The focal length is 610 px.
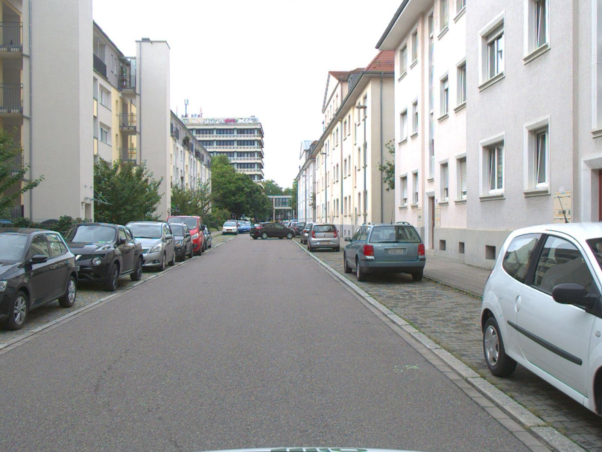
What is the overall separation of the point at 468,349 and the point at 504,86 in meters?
10.8

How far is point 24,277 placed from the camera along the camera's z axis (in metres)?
9.38

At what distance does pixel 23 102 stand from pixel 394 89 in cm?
1828

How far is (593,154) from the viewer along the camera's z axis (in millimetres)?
12047

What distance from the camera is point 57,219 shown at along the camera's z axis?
2802cm

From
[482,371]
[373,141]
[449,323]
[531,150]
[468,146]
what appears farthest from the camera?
[373,141]

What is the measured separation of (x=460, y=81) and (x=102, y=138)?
112ft

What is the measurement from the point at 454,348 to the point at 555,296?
2.80m

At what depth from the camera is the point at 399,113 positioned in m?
31.1

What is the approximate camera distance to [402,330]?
875 cm

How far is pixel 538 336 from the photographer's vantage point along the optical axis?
5281mm

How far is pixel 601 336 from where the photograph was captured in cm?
428

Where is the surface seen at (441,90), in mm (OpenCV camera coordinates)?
(5478, -5034, 23761)

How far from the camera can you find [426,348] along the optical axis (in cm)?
756

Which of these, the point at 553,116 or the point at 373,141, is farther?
the point at 373,141

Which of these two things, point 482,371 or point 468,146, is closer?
point 482,371

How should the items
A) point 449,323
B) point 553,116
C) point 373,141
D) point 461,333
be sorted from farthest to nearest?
point 373,141
point 553,116
point 449,323
point 461,333

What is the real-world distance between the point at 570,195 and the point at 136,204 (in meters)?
29.2

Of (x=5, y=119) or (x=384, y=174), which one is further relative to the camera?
(x=384, y=174)

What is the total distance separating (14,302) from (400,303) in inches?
263

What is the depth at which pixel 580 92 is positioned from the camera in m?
12.6

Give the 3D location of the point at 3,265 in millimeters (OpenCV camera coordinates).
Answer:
(-4634, 589, 9361)

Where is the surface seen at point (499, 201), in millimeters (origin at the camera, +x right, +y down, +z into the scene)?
(5428, -647, 16776)
